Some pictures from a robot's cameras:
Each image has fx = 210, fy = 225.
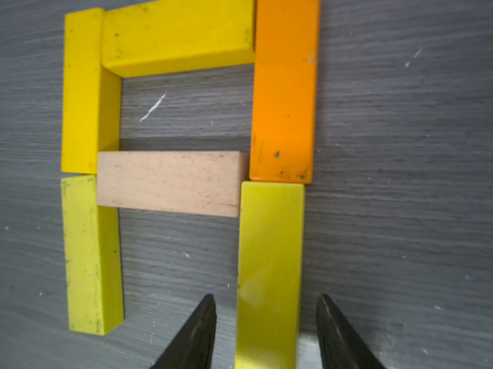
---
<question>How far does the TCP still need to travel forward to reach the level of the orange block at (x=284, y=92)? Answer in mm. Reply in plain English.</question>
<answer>35 millimetres or so.</answer>
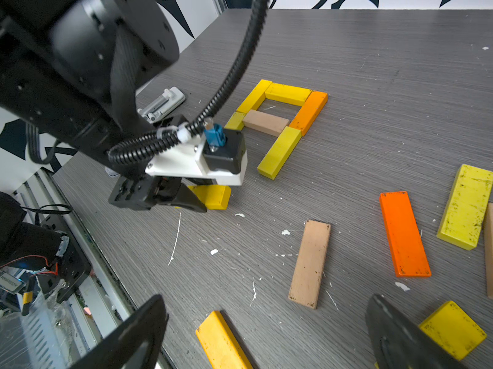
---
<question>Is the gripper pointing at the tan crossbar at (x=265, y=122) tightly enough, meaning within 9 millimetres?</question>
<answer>nope</answer>
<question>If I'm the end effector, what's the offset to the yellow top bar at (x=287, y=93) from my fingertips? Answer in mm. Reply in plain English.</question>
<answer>27 millimetres right, 60 millimetres up and 359 millimetres forward, gripper frame.</answer>
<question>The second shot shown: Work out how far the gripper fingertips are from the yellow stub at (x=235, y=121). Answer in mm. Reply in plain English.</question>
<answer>Something like 350 millimetres.</answer>
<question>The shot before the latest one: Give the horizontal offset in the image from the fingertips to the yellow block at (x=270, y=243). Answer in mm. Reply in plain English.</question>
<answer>About 1 millimetre left, I think.</answer>
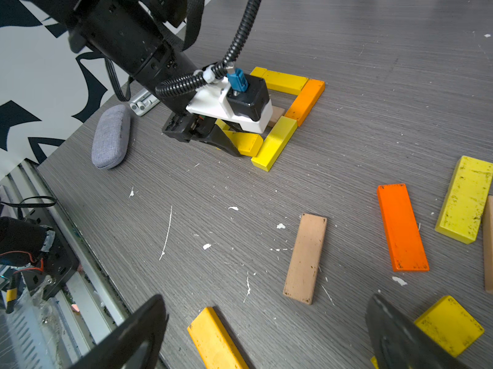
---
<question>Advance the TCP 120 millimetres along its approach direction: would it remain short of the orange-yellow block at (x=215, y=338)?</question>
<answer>nope</answer>
